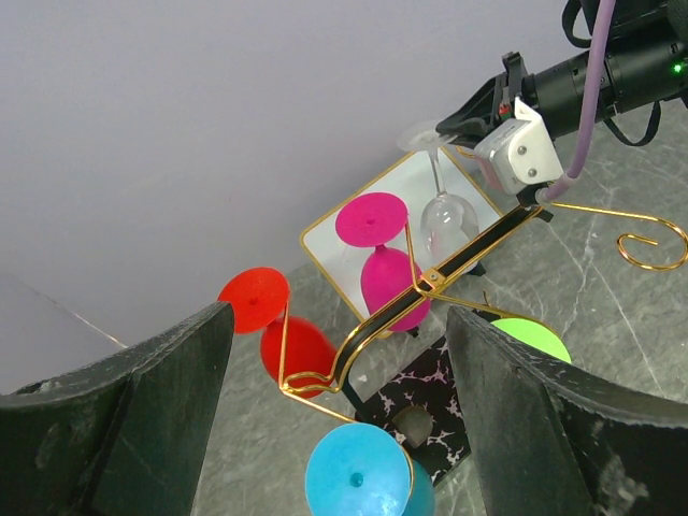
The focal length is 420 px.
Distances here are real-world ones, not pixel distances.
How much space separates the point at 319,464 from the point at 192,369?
227mm

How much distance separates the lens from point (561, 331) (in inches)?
23.56

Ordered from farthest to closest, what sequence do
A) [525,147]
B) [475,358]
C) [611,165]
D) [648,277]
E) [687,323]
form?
1. [611,165]
2. [648,277]
3. [687,323]
4. [525,147]
5. [475,358]

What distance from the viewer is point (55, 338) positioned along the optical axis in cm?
60.7

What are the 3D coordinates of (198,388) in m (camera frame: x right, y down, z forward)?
(-0.039, 0.034, 0.113)

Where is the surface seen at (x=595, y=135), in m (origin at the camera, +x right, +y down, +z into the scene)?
(0.486, -0.241, 0.804)

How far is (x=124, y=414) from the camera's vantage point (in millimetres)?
76

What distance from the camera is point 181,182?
2.011 feet

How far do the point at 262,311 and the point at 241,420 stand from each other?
1.135 feet

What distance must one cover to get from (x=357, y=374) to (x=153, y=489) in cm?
58.0

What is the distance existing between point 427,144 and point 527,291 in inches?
12.85

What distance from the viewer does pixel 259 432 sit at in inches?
25.20

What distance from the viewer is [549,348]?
31.0 centimetres

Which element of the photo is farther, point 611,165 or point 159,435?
point 611,165

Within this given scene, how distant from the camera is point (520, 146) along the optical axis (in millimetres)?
289

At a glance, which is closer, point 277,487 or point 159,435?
point 159,435

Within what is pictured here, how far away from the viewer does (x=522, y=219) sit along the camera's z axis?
1.310ft
